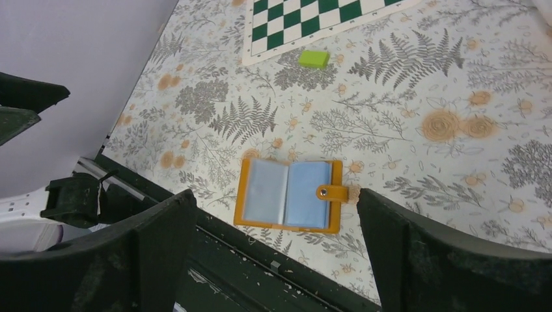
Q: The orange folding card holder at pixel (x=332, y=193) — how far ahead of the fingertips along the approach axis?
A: 12.4 cm
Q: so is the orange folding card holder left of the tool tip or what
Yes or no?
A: no
